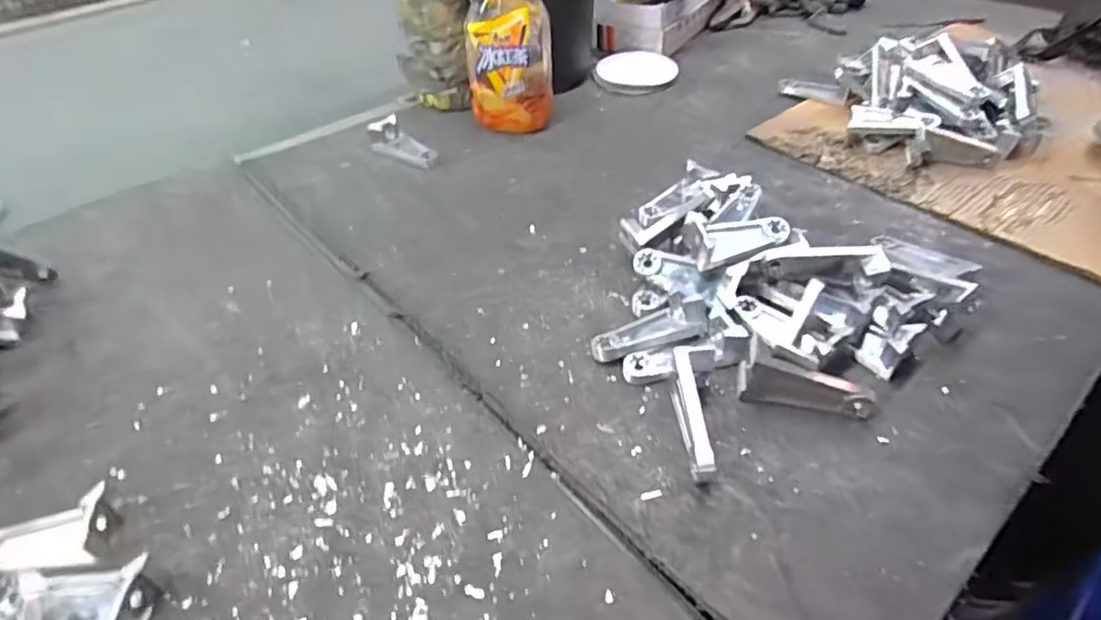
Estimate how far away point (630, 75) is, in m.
0.914
